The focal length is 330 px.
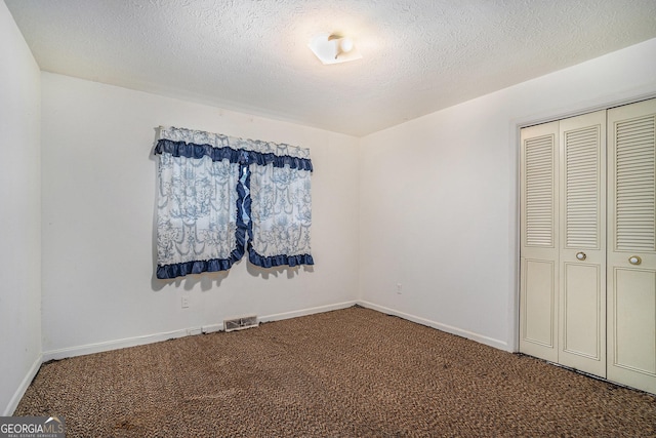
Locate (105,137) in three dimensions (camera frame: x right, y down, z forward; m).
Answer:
(-2.03, -0.74, 2.97)

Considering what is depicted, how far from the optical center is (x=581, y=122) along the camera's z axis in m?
2.63

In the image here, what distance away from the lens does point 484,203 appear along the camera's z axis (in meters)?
3.23

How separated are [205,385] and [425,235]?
8.80 ft

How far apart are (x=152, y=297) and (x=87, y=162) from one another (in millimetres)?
1370

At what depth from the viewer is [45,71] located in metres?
2.74

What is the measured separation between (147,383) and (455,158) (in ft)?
11.3

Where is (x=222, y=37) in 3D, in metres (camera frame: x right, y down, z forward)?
(-0.72, -1.25, 2.24)

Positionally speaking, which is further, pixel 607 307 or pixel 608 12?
pixel 607 307

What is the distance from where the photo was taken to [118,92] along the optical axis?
9.97 ft

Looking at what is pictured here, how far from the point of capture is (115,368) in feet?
8.49

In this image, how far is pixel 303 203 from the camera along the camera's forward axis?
4129 millimetres

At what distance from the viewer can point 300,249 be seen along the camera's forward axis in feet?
13.4

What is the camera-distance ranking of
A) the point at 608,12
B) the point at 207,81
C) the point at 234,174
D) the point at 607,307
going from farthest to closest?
the point at 234,174
the point at 207,81
the point at 607,307
the point at 608,12

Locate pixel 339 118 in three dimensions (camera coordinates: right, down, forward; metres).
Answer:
(0.14, -1.21, 3.93)

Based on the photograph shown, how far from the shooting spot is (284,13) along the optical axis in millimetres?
1993

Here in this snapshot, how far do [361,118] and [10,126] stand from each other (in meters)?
3.10

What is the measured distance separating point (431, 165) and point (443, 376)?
223cm

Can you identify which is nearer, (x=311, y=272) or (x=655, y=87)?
(x=655, y=87)

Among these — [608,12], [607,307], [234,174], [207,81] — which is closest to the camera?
[608,12]

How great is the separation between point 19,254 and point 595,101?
4.30 metres

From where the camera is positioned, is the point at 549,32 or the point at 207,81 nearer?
the point at 549,32

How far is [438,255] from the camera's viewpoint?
3650mm
